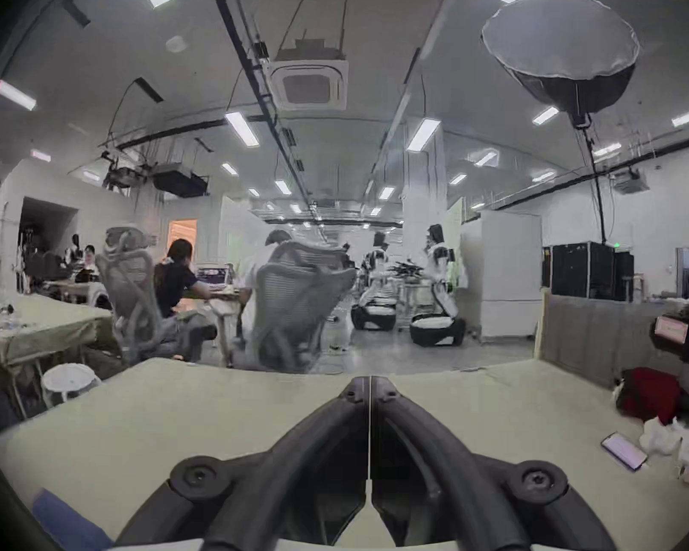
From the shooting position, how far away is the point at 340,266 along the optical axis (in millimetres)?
1111

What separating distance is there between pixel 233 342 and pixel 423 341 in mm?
2247

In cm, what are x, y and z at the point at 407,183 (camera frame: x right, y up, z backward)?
(157.9, 237.5, -578.0)

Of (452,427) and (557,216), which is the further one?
(557,216)

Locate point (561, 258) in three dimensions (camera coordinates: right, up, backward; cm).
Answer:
(371.0, 30.7, -305.5)

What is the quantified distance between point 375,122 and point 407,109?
3.121 feet

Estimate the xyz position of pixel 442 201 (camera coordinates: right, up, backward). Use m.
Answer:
(2.442, 1.890, -5.623)

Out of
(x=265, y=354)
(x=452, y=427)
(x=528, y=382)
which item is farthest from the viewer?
(x=265, y=354)

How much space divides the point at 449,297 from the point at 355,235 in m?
5.513

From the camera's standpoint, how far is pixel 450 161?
6.171 metres

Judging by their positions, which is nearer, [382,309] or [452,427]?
[452,427]

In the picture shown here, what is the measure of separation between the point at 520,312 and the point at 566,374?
95.63 inches

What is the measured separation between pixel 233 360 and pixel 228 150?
23.419ft

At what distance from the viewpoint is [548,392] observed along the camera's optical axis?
620 mm

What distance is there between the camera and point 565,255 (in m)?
2.951

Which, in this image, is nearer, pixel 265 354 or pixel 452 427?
pixel 452 427

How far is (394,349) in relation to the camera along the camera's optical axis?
2.691 m

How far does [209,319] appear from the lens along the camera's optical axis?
1664mm

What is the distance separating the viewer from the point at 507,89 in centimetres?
338.6

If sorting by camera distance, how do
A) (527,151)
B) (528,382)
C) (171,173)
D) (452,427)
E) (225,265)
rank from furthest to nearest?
(527,151) > (171,173) > (225,265) > (528,382) > (452,427)

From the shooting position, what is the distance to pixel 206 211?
6041mm

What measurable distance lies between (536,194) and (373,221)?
5604 mm

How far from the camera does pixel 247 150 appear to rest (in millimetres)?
6132
